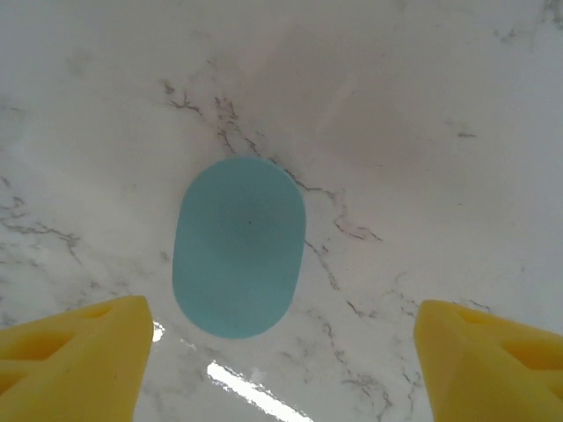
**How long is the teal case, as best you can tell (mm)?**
59

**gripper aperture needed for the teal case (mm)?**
40

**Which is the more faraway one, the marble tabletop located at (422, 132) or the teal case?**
marble tabletop

